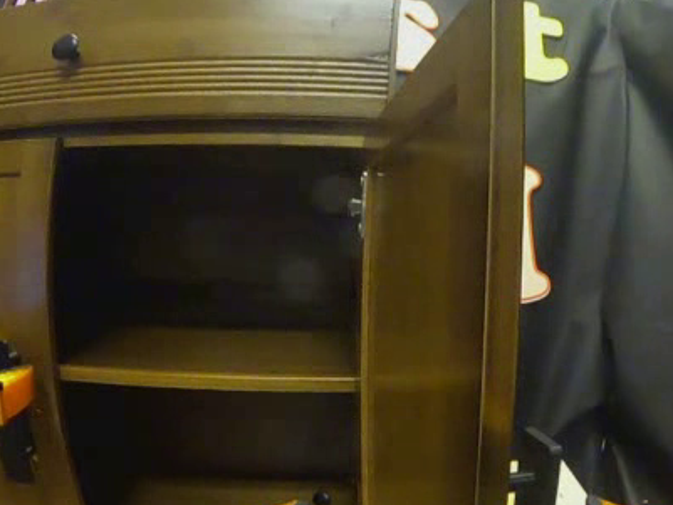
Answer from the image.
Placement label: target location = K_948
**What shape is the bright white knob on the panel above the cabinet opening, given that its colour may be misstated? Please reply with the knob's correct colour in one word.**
Black

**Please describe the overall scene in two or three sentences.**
A brown wooden cabinet stands with its right-hand door open, revealing a dark, empty-looking interior divided by a shelf. Above the opening is a panel with horizontal grooves and a dark round knob. Dark fabric hangs to the right, with pale and yellow-green letter-like cutouts partly visible, and orange and black parts appear at the left edge.

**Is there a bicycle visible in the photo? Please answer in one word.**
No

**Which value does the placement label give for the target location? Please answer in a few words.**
K_948

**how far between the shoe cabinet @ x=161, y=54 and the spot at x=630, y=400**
103.4 cm

